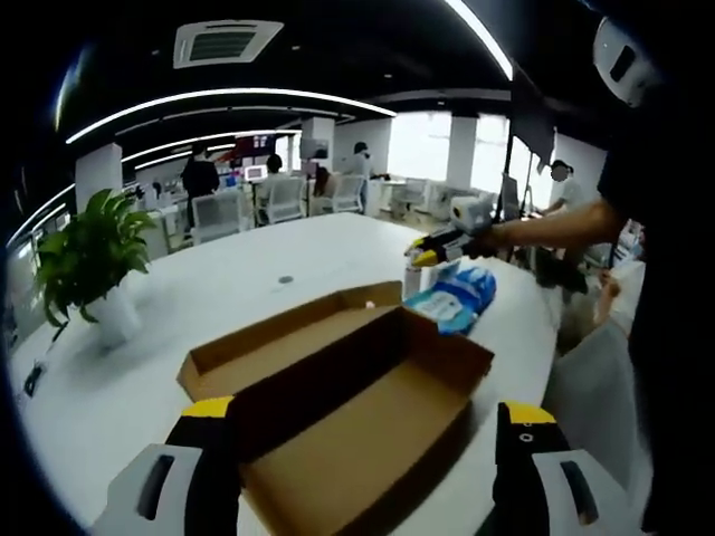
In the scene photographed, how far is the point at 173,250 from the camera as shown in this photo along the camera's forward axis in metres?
2.41

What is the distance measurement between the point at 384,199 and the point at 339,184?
75.78 inches

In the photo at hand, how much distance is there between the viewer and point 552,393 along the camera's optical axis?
293 millimetres

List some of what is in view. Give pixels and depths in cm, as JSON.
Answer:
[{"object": "box", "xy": [369, 424], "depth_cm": 26.1}, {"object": "blue printed pack", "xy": [458, 296], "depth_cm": 47.5}, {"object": "white desk", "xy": [223, 296], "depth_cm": 49.4}]

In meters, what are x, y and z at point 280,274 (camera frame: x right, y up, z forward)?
(-0.242, 0.049, 0.608)

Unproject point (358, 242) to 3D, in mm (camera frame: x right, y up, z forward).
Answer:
(-44, 180, 849)

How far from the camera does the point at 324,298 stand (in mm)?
435

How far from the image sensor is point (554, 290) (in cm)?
62.6

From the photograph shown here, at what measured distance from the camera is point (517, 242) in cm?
41.3

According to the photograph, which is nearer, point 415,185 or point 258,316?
point 258,316

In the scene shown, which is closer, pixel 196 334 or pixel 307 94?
pixel 196 334

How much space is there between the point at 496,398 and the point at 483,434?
73mm

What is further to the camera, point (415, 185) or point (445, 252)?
point (415, 185)

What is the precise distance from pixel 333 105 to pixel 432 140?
2451 mm

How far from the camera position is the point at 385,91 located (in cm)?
332.5

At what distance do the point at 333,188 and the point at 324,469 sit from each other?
3.10 m

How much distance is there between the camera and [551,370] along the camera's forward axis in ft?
1.12

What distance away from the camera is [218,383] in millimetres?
219
